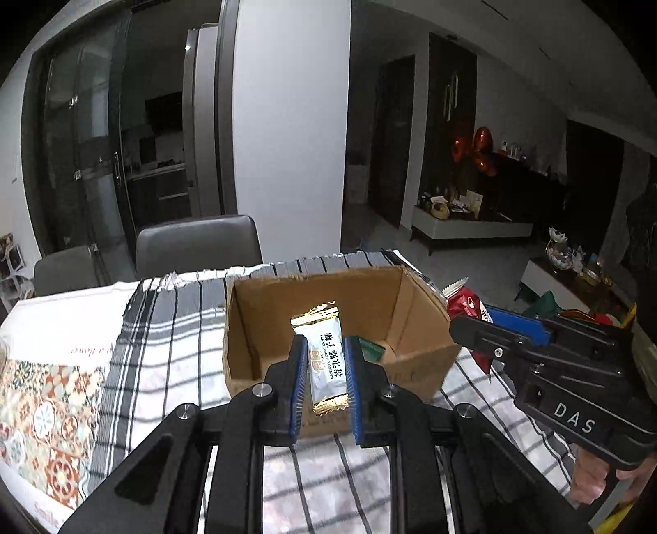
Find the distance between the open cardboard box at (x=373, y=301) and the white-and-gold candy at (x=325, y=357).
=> 9.6 inches
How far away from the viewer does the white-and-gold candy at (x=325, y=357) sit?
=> 4.7 inches
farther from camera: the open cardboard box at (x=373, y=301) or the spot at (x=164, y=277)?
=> The spot at (x=164, y=277)
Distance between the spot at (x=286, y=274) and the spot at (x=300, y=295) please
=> 11.2 inches
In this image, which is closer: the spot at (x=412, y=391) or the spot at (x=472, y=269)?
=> The spot at (x=412, y=391)
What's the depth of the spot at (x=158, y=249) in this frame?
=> 22.7 inches
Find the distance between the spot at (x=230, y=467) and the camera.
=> 1.8 inches
